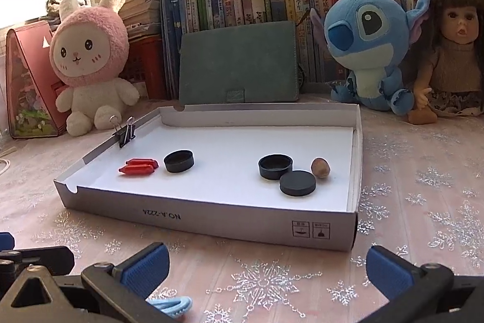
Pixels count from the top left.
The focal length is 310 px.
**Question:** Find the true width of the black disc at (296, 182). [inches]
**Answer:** It's about 1.3 in across.

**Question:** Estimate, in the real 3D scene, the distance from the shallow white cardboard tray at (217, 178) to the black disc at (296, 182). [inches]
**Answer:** It's about 3.4 in.

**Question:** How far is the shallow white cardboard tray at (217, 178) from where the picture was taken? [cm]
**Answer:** Looks like 32.2 cm.

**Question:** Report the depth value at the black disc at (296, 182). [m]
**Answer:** I'd say 0.288 m.

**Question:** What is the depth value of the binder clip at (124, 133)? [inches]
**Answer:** About 15.2 in.

